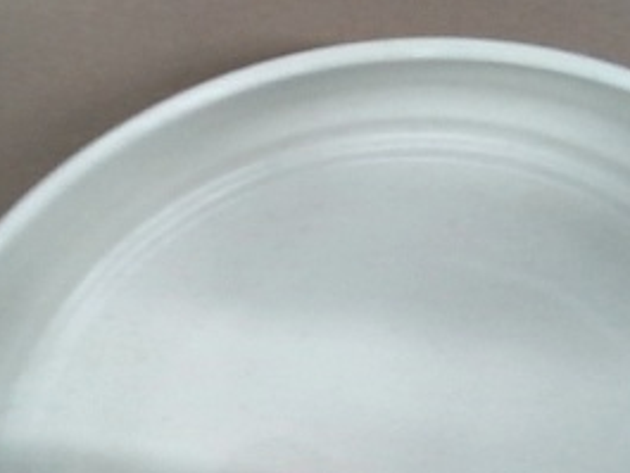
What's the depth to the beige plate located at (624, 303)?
In camera coordinates, the beige plate located at (624, 303) has a depth of 7 in.
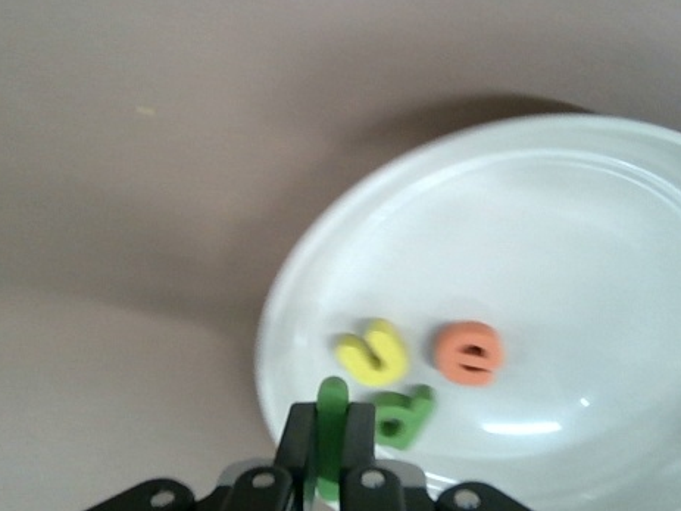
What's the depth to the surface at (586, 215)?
In camera coordinates, the surface at (586, 215) has a depth of 8 in.
